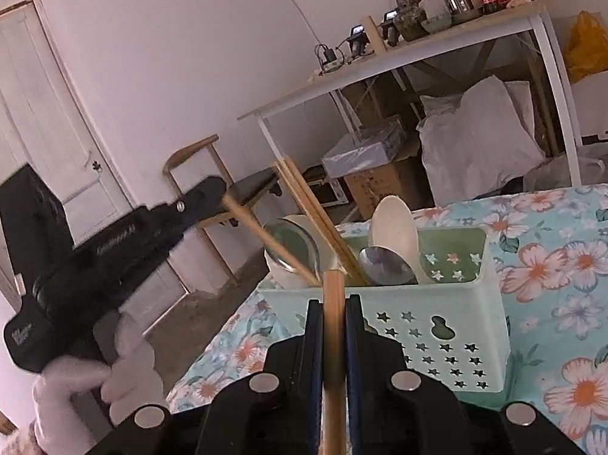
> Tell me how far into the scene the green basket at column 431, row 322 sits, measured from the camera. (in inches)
Roughly 9.0 in
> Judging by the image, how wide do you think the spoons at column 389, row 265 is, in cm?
Roughly 3.2 cm
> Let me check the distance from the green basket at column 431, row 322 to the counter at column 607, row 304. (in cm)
Roughly 18.5 cm
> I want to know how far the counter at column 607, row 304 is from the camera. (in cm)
Roughly 25.9 cm
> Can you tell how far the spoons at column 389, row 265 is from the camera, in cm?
Roughly 22.6 cm
